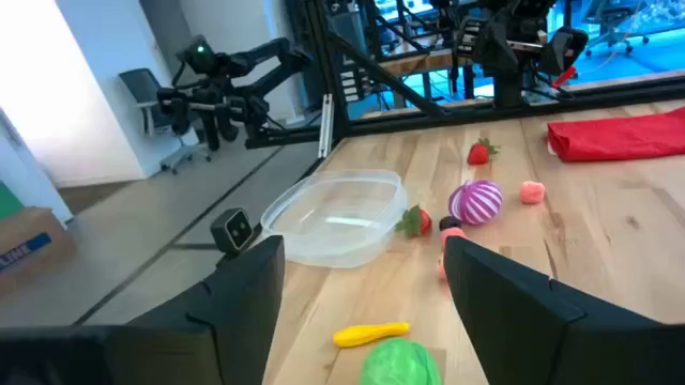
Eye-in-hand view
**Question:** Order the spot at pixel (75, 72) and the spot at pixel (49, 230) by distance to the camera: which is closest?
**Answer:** the spot at pixel (49, 230)

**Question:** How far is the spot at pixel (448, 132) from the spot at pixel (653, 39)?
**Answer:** approximately 14.6 feet

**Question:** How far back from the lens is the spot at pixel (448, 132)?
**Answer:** approximately 2.3 feet

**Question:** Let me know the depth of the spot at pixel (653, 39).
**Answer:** approximately 11.8 feet

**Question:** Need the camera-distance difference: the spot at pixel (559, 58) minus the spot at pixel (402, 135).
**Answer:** approximately -0.9 feet

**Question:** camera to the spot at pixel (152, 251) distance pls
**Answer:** approximately 7.7 feet

